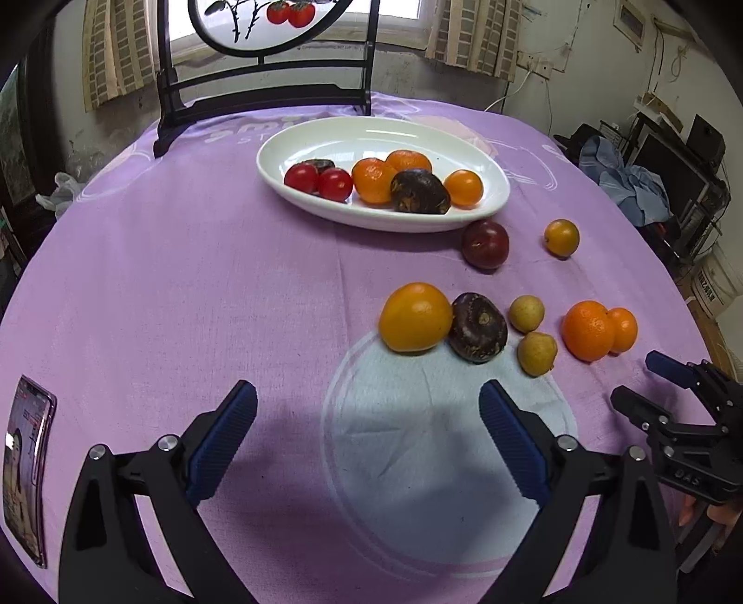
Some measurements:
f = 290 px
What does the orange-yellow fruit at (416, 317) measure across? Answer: 4.1 centimetres
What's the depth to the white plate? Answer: 31.7 centimetres
